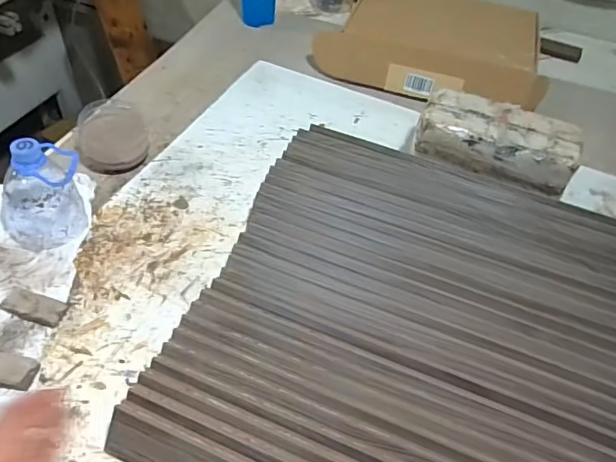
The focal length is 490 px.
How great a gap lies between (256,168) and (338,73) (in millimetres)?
321

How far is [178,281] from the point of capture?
622 millimetres

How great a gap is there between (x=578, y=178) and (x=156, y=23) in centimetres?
145.1

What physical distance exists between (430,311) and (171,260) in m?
0.34

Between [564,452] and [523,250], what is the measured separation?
0.927 feet

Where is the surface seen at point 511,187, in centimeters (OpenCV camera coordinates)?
(31.0, -6.6, 76.5)

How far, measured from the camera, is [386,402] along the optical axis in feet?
1.61

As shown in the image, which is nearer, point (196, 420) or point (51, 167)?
point (196, 420)

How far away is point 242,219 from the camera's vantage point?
71.3 cm

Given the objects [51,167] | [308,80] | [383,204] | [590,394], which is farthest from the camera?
[308,80]

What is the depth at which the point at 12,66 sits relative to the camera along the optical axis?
5.510ft

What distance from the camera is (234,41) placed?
111.3 centimetres

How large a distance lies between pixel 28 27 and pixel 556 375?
75.34 inches

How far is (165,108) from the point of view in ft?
2.95

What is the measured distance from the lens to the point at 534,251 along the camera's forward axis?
2.244ft

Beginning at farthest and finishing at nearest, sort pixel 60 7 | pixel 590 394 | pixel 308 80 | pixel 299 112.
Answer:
1. pixel 60 7
2. pixel 308 80
3. pixel 299 112
4. pixel 590 394

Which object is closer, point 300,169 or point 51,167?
point 51,167

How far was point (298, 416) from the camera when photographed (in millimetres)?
471

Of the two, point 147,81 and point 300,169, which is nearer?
point 300,169

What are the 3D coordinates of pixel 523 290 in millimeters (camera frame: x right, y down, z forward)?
(274, 77, 630)

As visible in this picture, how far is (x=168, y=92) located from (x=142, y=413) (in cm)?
66.4

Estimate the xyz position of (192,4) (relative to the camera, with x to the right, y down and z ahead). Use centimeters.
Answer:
(-39.9, -77.4, 171.2)

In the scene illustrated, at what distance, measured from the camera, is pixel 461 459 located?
46.2 cm
